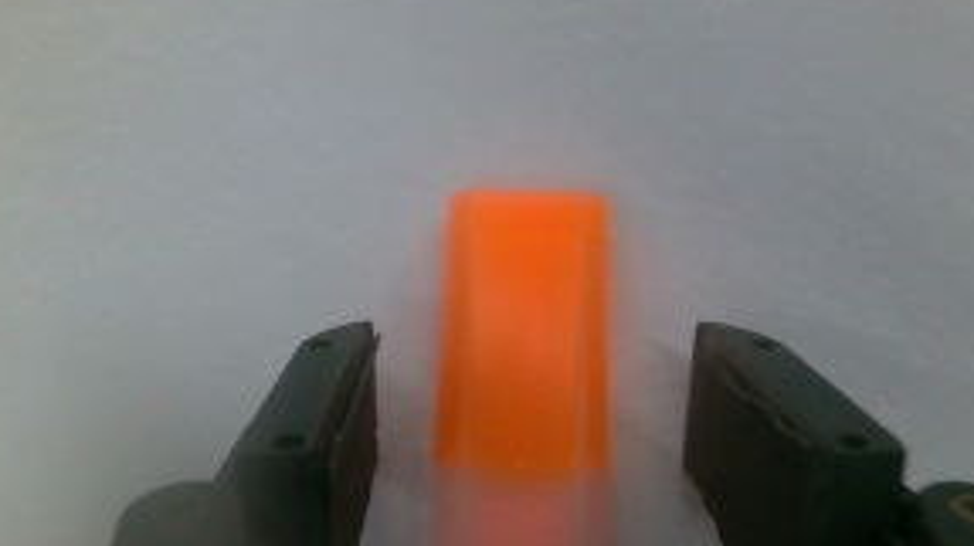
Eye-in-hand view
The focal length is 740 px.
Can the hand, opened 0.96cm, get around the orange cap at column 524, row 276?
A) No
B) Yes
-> A
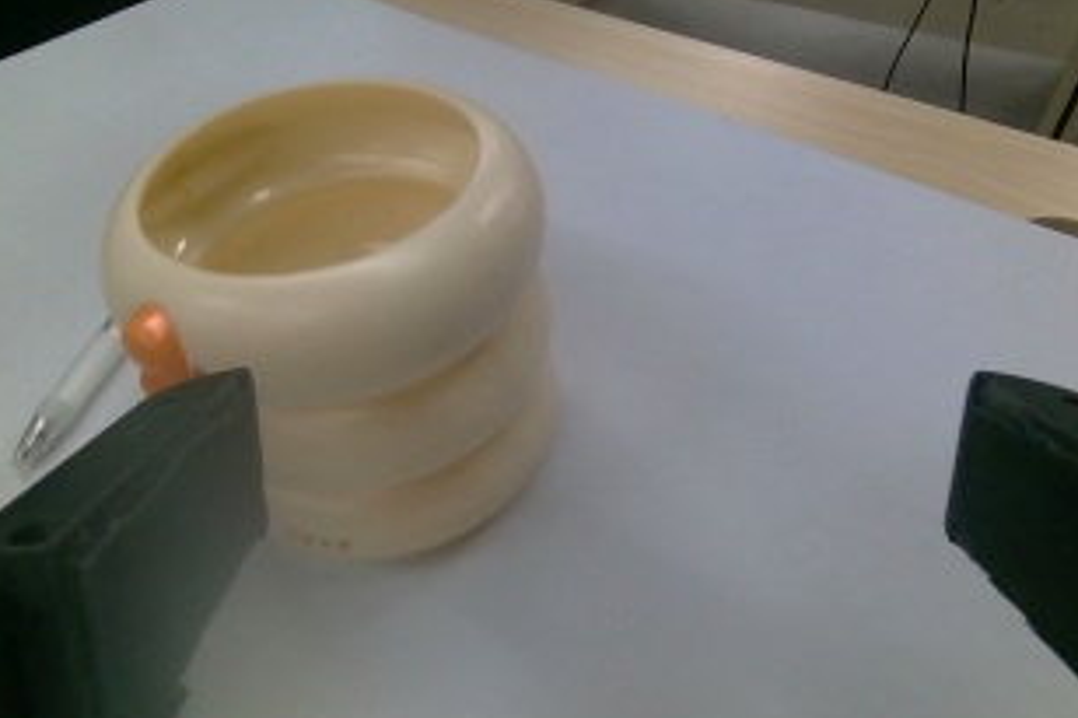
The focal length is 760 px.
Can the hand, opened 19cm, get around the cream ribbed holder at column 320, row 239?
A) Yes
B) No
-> A
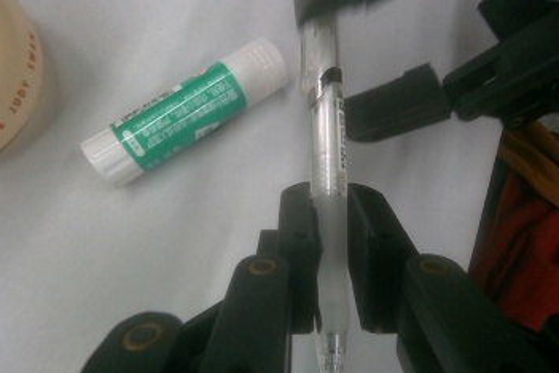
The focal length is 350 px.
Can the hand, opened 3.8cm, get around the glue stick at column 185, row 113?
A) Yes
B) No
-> A
